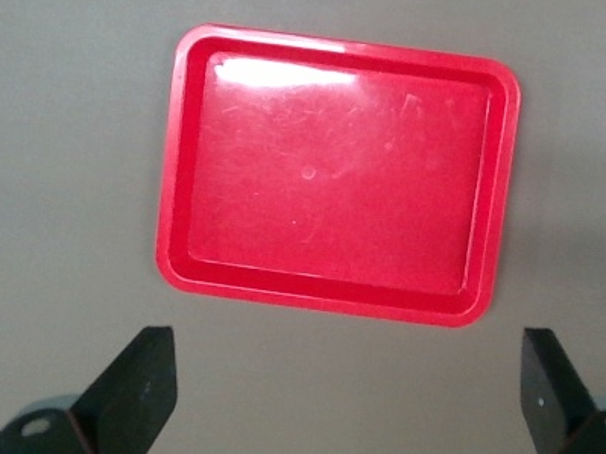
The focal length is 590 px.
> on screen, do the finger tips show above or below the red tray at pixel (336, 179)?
Below.
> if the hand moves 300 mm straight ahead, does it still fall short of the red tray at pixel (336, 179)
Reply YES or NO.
YES.
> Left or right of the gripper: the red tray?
Left.
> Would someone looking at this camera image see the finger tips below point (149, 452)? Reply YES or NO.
NO.
